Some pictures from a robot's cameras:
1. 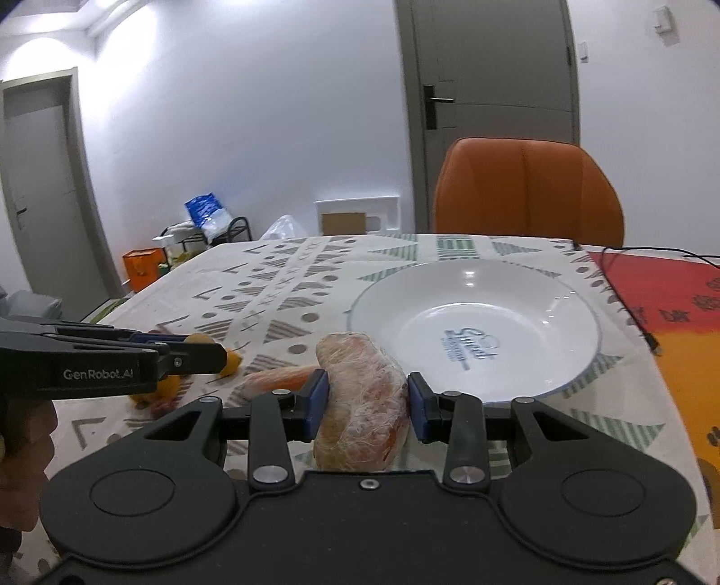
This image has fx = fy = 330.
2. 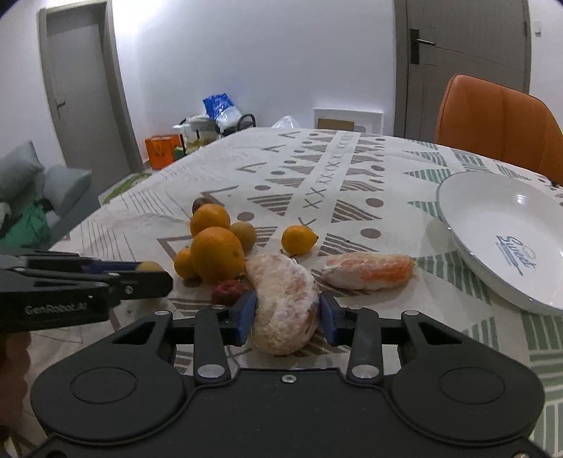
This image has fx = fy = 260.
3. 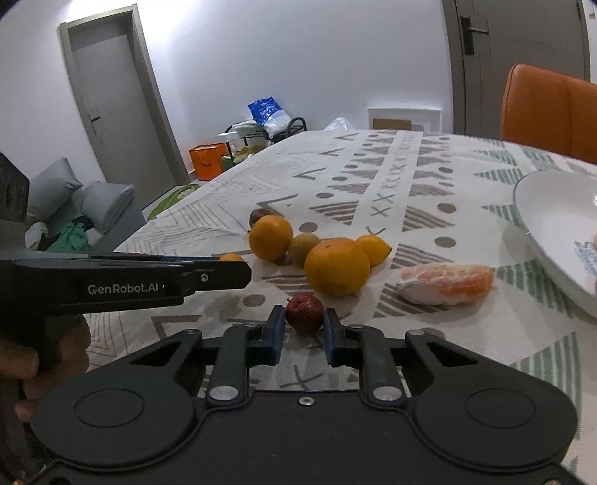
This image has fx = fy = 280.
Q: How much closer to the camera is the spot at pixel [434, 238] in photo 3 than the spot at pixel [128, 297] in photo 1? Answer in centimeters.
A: 201.0cm
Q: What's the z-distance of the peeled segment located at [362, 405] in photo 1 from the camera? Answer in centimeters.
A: 12.3cm
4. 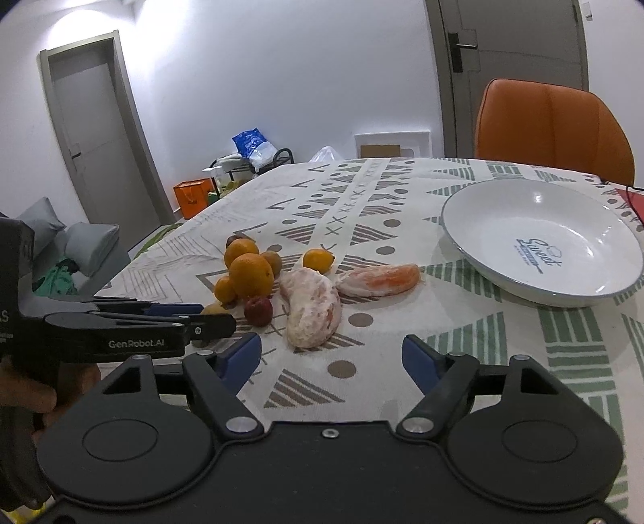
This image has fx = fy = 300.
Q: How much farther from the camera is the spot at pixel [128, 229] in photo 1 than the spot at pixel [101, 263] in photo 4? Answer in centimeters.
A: 90.3cm
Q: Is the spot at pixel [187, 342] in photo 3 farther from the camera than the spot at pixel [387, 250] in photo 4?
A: no
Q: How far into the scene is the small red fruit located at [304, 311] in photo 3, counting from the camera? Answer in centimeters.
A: 13.7cm
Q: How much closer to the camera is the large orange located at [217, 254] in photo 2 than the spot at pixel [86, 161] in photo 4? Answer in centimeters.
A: 155.0cm
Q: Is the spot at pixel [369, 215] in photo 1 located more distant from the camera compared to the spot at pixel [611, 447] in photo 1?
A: yes
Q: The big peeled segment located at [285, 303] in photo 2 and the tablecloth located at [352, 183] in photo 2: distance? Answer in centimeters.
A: 19.6cm
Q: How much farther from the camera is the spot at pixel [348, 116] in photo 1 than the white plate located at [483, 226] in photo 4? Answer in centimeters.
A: 125.9cm
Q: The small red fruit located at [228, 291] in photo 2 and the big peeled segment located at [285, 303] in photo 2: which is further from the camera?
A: the small red fruit
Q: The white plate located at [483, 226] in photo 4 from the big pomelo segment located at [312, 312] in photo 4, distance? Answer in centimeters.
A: 19.3cm
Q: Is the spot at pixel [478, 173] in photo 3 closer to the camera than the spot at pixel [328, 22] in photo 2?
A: yes
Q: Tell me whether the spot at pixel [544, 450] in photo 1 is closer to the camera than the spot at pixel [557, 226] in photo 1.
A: yes
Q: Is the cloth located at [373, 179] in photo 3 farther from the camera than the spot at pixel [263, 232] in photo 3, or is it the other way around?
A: the cloth located at [373, 179] in photo 3
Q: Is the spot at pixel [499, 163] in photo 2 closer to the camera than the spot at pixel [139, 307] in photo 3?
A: no
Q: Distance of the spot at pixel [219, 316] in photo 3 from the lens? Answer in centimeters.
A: 19.1cm
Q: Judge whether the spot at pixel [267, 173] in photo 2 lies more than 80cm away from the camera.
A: no
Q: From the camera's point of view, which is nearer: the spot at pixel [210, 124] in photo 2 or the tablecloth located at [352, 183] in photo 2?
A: the tablecloth located at [352, 183] in photo 2
